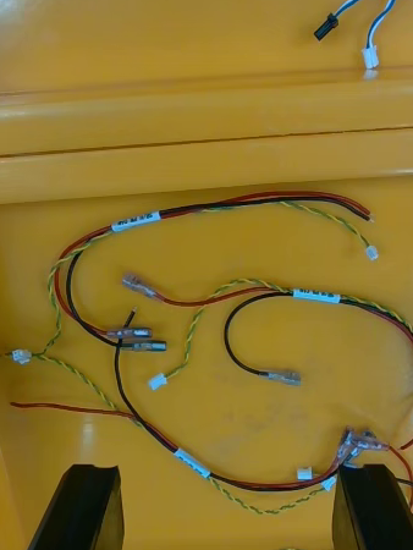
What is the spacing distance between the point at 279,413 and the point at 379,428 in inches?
2.23

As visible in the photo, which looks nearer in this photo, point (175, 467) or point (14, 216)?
point (14, 216)

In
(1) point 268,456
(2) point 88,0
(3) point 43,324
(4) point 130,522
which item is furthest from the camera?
(4) point 130,522

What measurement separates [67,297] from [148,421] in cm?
8.2

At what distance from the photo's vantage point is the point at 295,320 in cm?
24.3

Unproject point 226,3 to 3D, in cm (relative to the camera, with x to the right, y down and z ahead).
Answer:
(0.8, -11.2, 19.1)

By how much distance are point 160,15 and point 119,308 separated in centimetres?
13.6

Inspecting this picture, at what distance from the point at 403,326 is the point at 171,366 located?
0.121m

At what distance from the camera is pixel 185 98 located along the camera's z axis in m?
0.147

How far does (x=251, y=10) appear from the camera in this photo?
0.628 feet

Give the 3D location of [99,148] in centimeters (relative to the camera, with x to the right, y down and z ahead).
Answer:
(-3.4, -4.0, 15.3)

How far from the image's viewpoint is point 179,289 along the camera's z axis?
0.239m

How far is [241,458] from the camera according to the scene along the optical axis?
0.276m

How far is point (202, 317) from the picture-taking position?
0.244 meters

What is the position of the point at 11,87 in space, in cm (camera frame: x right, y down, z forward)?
(-8.4, -8.1, 20.7)

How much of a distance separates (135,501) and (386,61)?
0.269m

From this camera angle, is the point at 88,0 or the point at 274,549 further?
the point at 274,549

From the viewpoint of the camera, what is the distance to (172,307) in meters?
0.242

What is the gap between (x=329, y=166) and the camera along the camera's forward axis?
15.2cm

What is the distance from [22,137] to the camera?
15.2cm

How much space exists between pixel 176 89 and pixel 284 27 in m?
0.057

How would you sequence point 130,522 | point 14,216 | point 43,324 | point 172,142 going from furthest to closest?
1. point 130,522
2. point 43,324
3. point 14,216
4. point 172,142

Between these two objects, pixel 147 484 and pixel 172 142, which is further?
pixel 147 484
